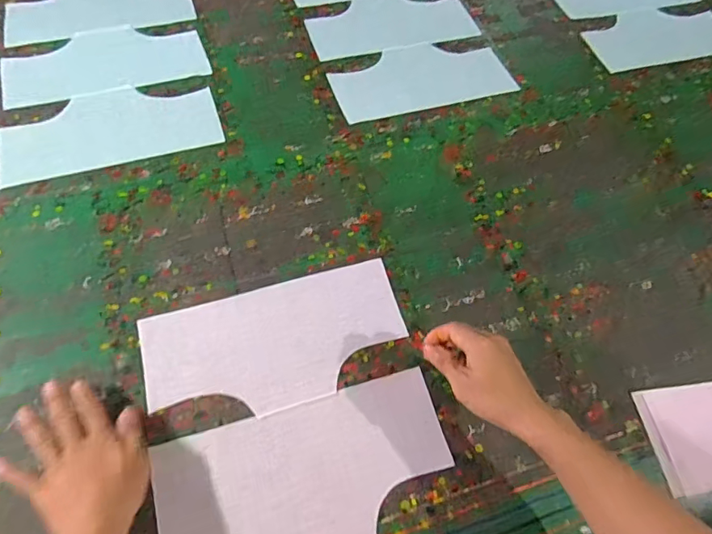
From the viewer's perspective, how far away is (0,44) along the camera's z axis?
2.635 ft

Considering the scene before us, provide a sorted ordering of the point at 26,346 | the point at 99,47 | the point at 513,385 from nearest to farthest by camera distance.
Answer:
the point at 513,385 < the point at 26,346 < the point at 99,47

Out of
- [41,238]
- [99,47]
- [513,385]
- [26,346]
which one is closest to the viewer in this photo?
[513,385]

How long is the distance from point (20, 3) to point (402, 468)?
3.270 ft

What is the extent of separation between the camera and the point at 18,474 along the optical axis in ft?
1.501

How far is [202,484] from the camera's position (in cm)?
50.7

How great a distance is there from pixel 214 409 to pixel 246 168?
345 mm

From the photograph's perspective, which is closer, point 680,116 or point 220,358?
point 220,358

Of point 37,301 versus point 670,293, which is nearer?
point 37,301

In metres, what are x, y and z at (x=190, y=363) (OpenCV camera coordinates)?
(-0.194, 0.113, 0.570)

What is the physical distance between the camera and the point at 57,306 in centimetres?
58.8

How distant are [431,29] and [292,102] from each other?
0.332 metres

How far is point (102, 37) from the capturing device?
81.9 cm

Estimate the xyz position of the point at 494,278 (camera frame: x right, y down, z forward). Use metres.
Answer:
(0.183, 0.015, 0.650)

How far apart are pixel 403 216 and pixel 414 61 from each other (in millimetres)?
337

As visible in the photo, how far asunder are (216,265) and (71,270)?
0.180m

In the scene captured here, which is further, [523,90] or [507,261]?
[523,90]

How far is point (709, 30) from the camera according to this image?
37.85 inches

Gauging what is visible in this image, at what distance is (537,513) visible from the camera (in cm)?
52.0

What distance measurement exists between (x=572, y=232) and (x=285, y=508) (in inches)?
20.46

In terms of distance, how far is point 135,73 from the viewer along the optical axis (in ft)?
2.570

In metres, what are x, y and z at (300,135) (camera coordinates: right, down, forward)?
(-0.086, -0.203, 0.747)

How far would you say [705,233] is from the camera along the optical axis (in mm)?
697
